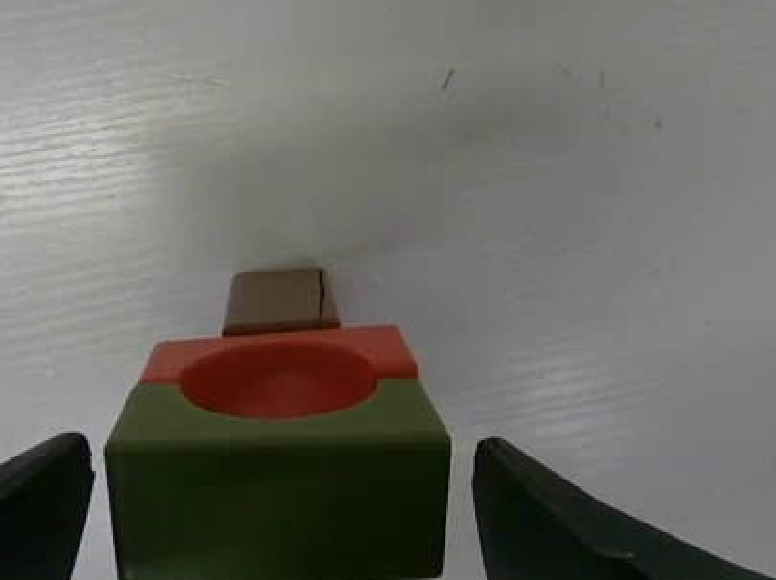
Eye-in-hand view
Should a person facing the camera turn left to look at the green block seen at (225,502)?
No.

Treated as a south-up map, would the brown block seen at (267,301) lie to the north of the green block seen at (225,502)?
No.

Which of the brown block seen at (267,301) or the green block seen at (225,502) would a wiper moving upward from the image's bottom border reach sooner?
The green block.

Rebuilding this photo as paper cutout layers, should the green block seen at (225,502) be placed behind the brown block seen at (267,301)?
No.

